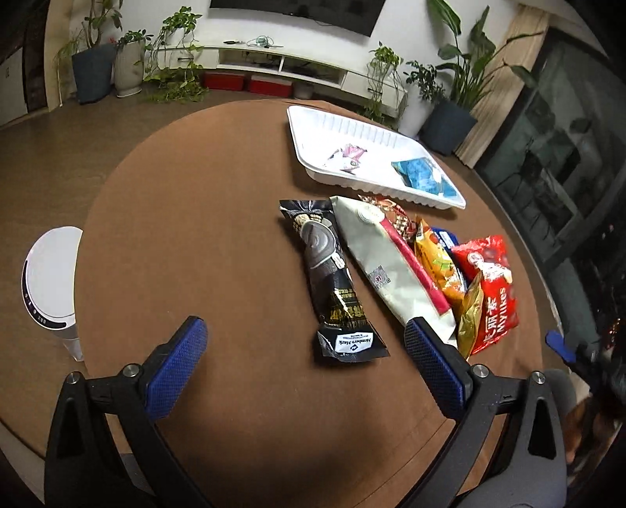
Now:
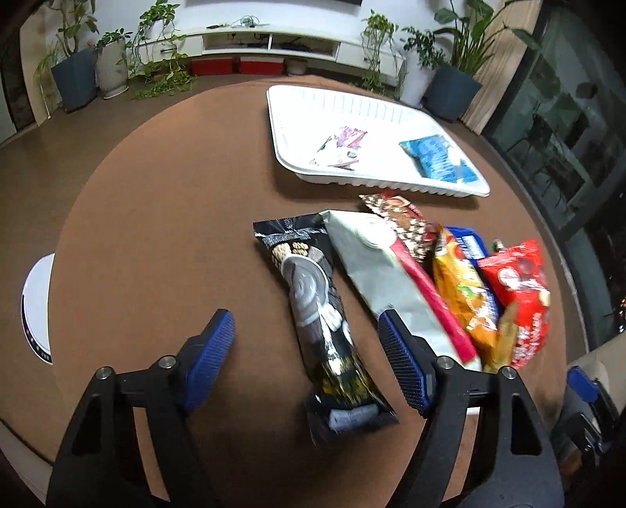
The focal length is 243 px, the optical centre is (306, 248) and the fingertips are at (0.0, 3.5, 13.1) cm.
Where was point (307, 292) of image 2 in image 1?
[321, 243]
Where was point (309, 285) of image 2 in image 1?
[323, 239]
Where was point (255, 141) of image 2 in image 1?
[276, 146]
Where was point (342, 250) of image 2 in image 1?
[344, 227]
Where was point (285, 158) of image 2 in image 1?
[304, 158]
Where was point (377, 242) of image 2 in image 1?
[371, 218]
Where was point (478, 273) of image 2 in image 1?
[451, 257]
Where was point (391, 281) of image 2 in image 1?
[381, 247]
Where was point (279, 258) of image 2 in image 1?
[300, 223]
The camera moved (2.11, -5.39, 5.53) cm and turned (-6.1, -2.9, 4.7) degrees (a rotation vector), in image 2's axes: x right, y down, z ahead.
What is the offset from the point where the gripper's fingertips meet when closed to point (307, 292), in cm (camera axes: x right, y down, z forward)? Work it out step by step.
In image 1: (321, 243)
Lens distortion: small
Without the rotation = (321, 243) rotated by (6.1, 2.9, -4.7) degrees = (332, 215)
Shift in y = 215 − 292 = -77 px
Pixels from centre = 215 − 248 = -33 px
Depth = (focal length × move down − pixels from centre × move ahead) / shift = (243 × (-5.39) − (-33) × 5.53) / (-77) = (-1309.77 − (-182.49)) / (-77) = -1127.28 / (-77) = 14.6 cm
Right of the camera = (x − centre x) × depth / focal length = (307 − 306) × 14.6 / 243 = 0.1 cm
Down from the camera = (y − centre y) × depth / focal length = (292 − 248) × 14.6 / 243 = 2.6 cm
From the fingertips = (right, down, depth) − fingertips = (0.1, 2.6, 14.6) − (0.0, 3.5, 13.1) = (0.1, -0.9, 1.5) cm
Between the fingers? no
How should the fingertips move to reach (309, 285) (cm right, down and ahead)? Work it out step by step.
In image 1: (323, 239)
Lens distortion: small
Without the rotation = (323, 239) rotated by (6.1, 2.9, -4.7) degrees = (334, 211)
Shift in y = 211 − 285 = -74 px
Pixels from centre = 211 − 248 = -37 px
Depth = (focal length × move down − pixels from centre × move ahead) / shift = (243 × (-5.39) − (-37) × 5.53) / (-74) = (-1309.77 − (-204.61)) / (-74) = -1105.16 / (-74) = 14.9 cm
Right of the camera = (x − centre x) × depth / focal length = (309 − 306) × 14.9 / 243 = 0.2 cm
Down from the camera = (y − centre y) × depth / focal length = (285 − 248) × 14.9 / 243 = 2.3 cm
From the fingertips = (right, down, depth) − fingertips = (0.2, 2.3, 14.9) − (0.0, 3.5, 13.1) = (0.2, -1.2, 1.8) cm
Between the fingers? no
